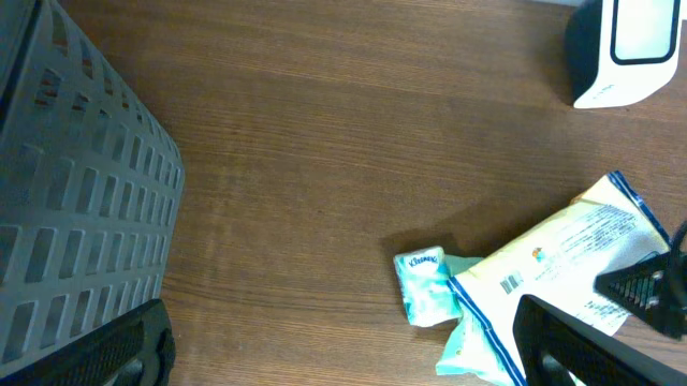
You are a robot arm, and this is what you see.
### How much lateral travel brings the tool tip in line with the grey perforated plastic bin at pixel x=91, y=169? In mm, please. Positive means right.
-151

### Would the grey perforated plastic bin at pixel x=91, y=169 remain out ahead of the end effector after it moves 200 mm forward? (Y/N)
N

